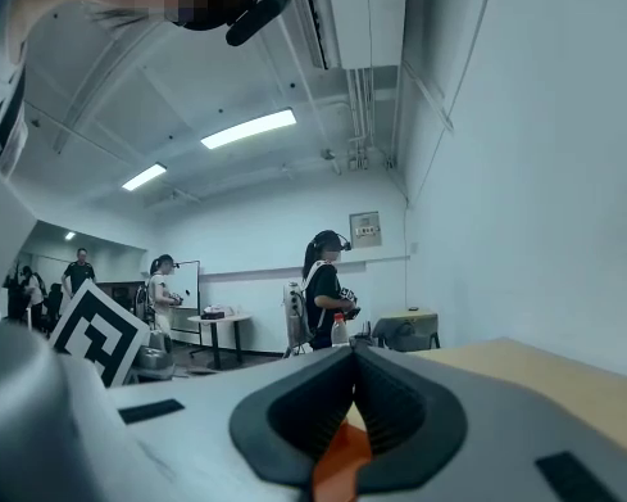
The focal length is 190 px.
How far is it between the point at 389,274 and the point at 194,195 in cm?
414.3

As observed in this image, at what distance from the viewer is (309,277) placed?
123.1 cm

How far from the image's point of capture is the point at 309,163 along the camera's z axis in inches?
118.49

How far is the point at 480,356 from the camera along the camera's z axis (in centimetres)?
52.5

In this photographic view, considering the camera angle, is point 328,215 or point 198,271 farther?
point 198,271

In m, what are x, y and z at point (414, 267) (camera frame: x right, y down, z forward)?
(1.444, 0.247, 2.525)

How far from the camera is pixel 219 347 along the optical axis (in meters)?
3.431

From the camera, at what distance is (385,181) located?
9.546ft

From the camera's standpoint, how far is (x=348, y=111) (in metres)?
2.204

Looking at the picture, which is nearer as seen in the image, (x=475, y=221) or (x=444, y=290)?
(x=475, y=221)

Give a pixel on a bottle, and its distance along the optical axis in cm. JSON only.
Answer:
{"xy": [336, 330], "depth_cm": 67.0}

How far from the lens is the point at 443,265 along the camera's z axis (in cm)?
150.8

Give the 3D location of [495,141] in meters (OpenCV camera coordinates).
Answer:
(0.819, -0.522, 0.581)

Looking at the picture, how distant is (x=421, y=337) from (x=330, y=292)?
0.902 m

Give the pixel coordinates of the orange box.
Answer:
(336, 471)

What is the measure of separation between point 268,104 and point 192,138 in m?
1.392

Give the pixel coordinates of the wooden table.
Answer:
(594, 389)

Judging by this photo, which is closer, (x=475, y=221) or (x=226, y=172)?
(x=475, y=221)

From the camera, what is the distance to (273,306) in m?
3.245

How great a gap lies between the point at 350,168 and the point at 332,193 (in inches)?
20.73
